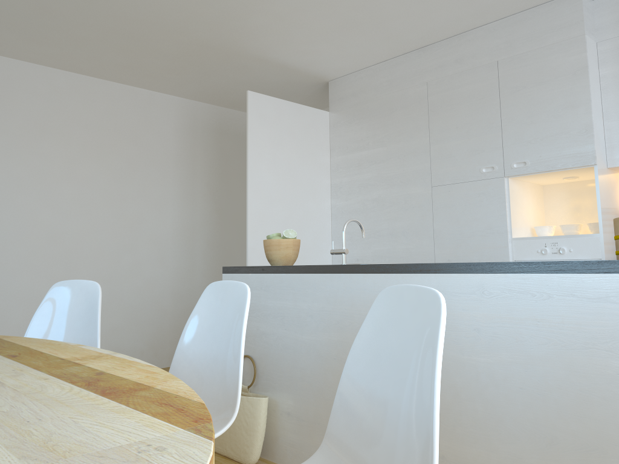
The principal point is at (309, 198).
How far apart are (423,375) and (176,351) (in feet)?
3.54

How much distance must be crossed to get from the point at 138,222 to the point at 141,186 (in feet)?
1.11

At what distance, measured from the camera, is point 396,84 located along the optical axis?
453 cm

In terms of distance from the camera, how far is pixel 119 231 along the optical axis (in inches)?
195

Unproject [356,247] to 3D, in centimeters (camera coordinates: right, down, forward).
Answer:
(42, 43, 471)

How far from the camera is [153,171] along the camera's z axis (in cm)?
525

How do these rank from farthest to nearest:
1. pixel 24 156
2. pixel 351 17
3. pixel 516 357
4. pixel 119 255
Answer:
pixel 119 255 > pixel 24 156 > pixel 351 17 > pixel 516 357

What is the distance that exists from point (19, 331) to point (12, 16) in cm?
242

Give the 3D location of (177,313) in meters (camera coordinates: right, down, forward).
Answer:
(-1.30, 1.13, 5.28)

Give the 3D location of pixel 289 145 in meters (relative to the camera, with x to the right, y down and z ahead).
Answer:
(-0.18, -0.46, 4.69)

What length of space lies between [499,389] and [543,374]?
0.55 ft

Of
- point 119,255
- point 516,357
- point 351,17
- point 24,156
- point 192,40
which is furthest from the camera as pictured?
point 119,255

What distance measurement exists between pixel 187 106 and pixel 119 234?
1.52m

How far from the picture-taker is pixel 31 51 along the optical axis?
4.32 meters

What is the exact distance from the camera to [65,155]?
469cm

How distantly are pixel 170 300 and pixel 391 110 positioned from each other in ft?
9.15

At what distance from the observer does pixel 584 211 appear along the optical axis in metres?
3.90

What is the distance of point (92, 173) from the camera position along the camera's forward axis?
15.9ft

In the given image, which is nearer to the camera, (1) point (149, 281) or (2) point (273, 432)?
(2) point (273, 432)

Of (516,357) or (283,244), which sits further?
(283,244)

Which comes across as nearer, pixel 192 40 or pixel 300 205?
pixel 192 40

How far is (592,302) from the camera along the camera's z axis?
162 cm

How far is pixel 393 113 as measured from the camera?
178 inches
